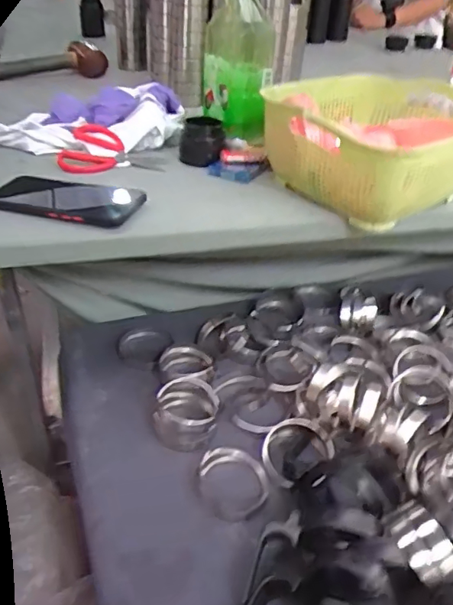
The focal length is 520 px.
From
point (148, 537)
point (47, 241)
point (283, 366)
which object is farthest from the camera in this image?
point (283, 366)

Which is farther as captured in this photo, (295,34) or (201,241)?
(295,34)

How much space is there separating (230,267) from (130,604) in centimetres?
48.2

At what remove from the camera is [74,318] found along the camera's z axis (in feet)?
2.426

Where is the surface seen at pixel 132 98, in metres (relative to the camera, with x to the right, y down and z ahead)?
(-0.142, -0.307, 0.793)

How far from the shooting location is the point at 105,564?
47.6 cm

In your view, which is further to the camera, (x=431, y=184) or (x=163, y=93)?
(x=163, y=93)

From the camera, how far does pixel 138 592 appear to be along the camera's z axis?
0.450 meters

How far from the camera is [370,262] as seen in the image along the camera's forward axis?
0.913 metres

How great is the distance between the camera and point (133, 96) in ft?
2.649

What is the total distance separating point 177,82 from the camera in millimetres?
1034

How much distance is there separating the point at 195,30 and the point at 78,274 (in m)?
0.601

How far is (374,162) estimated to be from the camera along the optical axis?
536 millimetres

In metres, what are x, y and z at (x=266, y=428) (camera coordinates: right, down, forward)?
(0.045, 0.140, 0.580)

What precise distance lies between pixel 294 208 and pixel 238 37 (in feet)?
1.031

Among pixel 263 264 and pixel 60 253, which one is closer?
pixel 60 253

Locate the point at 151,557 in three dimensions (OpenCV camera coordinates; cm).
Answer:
(-6.7, 22.8, 46.5)

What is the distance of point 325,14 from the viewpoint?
6.535 ft

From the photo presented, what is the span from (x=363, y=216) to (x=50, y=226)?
345 millimetres

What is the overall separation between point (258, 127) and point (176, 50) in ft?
1.289

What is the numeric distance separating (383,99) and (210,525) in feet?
2.085

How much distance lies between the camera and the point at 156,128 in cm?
78.1

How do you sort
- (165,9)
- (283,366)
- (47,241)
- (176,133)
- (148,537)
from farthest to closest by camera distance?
(165,9) > (176,133) > (283,366) > (47,241) > (148,537)
